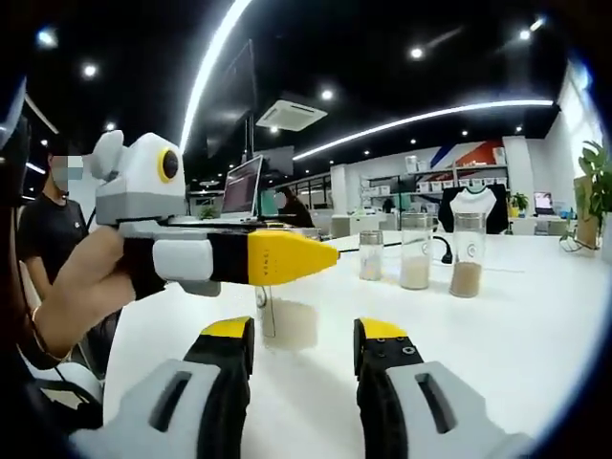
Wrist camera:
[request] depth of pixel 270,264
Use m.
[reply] 0.098 metres.
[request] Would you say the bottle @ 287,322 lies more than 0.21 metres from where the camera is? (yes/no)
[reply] No.
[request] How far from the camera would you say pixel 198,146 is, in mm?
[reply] 4051 millimetres.
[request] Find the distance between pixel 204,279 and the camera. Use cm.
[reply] 9.1 centimetres.
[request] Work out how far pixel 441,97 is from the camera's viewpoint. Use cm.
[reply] 237.3 centimetres.
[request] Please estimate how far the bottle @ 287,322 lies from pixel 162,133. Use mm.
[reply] 4490 millimetres.
